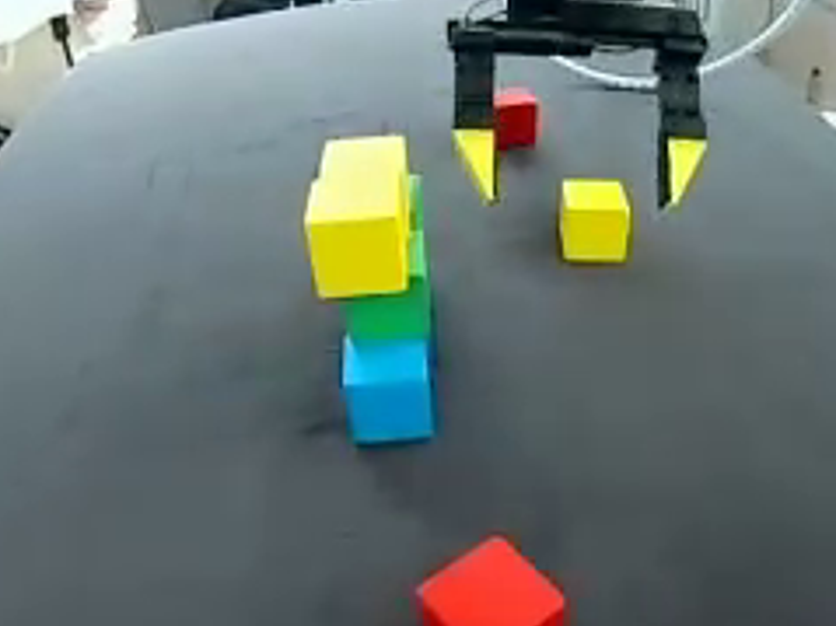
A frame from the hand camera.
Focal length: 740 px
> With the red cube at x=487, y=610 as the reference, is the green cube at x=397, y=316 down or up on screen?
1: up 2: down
1
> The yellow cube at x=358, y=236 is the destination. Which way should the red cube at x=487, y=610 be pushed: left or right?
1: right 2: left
2
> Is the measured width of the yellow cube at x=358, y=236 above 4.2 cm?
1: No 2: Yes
1
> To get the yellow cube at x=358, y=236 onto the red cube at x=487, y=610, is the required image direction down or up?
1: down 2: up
1
